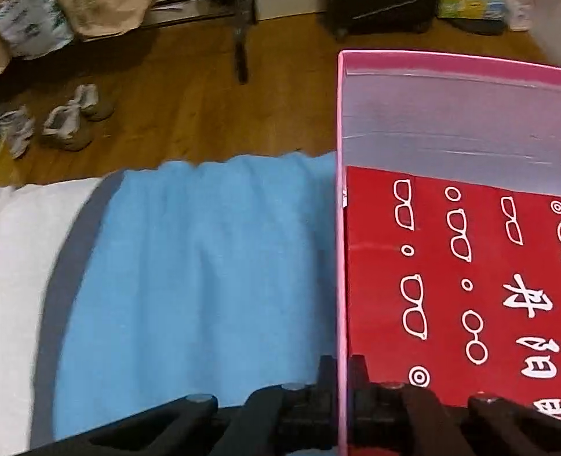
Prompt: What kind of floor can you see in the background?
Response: The floor in the background is brown and looks like wood.

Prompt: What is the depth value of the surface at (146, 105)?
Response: 114.7 centimeters

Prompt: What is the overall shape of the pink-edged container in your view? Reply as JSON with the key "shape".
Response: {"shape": "rectangular"}

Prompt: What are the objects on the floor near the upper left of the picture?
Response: They are a pair of shoes.

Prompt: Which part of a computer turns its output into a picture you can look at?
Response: The monitor

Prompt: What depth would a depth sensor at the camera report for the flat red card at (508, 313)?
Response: 20.2 centimeters

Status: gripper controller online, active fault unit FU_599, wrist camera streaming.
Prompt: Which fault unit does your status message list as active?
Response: The active fault unit is FU_599.

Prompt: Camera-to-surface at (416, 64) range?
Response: 21.0 centimeters

